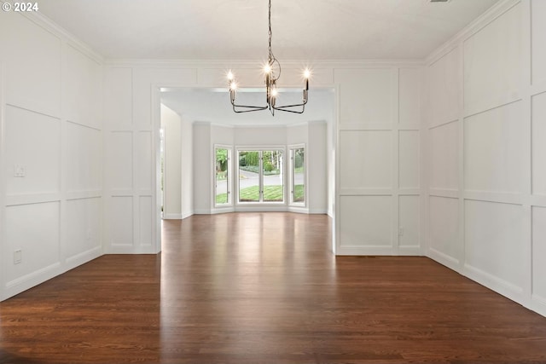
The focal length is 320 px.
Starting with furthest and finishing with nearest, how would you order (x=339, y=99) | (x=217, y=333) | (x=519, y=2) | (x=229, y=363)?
1. (x=339, y=99)
2. (x=519, y=2)
3. (x=217, y=333)
4. (x=229, y=363)

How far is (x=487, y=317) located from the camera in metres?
2.69

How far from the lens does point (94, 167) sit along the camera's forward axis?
4660 mm

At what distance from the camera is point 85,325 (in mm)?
2535

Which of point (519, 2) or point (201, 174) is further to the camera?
point (201, 174)

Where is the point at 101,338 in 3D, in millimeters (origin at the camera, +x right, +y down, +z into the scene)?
(-1233, 1125, 2334)

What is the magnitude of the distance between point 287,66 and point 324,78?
582 millimetres

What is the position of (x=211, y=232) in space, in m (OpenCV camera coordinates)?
(-1.30, 1.06, 6.83)

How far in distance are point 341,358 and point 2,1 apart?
422 cm

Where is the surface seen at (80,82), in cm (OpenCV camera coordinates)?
(-257, -133, 433)

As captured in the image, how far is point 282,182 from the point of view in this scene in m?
11.2

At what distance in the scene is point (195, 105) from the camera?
25.5ft

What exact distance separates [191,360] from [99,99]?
13.6 feet

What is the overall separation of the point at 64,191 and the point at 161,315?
2269 millimetres

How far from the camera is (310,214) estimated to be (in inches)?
398

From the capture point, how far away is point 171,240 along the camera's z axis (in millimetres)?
5949

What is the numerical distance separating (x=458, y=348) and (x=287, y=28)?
3509mm

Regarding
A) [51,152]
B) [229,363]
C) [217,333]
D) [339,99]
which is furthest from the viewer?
[339,99]

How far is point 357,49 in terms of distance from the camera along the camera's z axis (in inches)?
175

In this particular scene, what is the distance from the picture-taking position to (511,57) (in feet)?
10.3

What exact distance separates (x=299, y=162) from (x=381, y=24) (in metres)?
7.26

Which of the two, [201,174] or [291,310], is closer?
[291,310]

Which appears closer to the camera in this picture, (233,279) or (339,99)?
(233,279)
